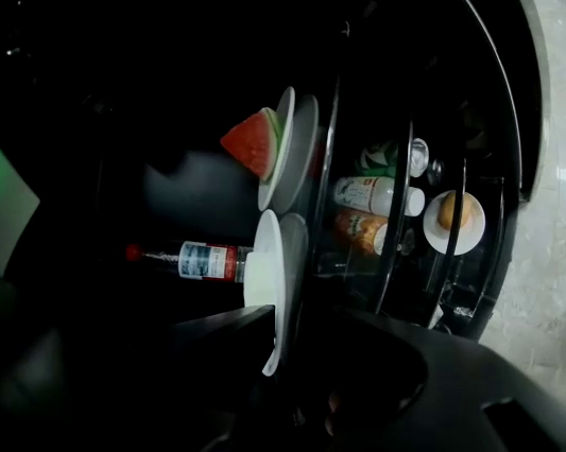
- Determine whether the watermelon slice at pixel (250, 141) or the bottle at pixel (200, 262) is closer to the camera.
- Looks like the watermelon slice.
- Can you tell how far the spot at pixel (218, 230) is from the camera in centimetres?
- Approximately 28.5 centimetres.
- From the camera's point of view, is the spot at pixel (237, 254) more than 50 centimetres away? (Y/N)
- N
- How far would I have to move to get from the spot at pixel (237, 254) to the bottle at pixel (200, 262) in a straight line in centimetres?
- roughly 5.7 centimetres
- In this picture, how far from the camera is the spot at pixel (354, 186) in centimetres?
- Maybe 26.6 centimetres.
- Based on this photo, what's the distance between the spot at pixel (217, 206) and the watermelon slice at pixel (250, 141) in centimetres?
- Straight line: 16.0 centimetres.
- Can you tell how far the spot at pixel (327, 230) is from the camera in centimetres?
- Maybe 31.3 centimetres.
